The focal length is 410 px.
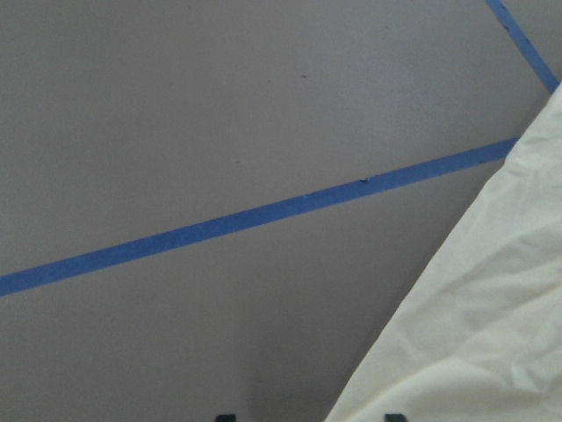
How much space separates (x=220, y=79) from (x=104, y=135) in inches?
2.93

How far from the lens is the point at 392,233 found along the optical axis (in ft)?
0.676

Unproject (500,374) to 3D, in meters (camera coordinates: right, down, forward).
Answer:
(0.095, 0.070, 0.176)

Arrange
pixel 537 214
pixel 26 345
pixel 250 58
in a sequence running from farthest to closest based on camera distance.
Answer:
1. pixel 250 58
2. pixel 537 214
3. pixel 26 345

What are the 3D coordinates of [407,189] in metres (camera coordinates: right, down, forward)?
(0.067, -0.013, 0.216)

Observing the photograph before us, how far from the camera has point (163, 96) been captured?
0.239 meters

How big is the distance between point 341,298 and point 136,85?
16.9cm

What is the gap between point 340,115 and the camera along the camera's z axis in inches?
9.24

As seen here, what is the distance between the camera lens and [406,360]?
0.178 metres

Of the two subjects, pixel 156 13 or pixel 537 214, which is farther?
pixel 156 13

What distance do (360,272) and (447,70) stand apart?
142mm

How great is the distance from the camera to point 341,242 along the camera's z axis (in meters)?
0.204

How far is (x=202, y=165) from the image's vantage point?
0.723 ft

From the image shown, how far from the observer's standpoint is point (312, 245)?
0.203m

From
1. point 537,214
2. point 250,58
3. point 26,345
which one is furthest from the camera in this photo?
point 250,58

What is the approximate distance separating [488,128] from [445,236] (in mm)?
75

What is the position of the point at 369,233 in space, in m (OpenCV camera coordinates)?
(0.044, 0.010, 0.206)

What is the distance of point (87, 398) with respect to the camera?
0.174m

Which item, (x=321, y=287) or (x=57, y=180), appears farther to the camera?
(x=57, y=180)

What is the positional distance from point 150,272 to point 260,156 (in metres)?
0.083

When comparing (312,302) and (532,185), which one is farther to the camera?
(532,185)

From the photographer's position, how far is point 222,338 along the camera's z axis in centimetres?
18.5
